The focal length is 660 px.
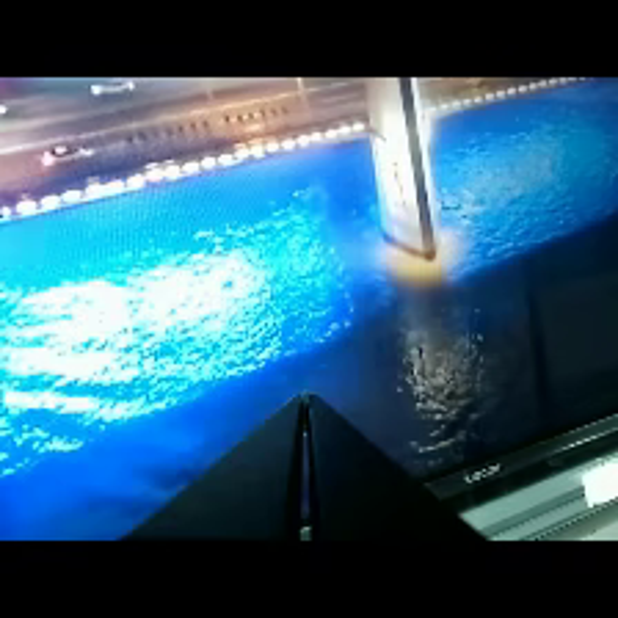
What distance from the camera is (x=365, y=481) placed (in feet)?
0.426

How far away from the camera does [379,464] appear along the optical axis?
0.135 m

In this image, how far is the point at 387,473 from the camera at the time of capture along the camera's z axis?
0.132 metres

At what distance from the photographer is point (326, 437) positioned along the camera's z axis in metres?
0.150
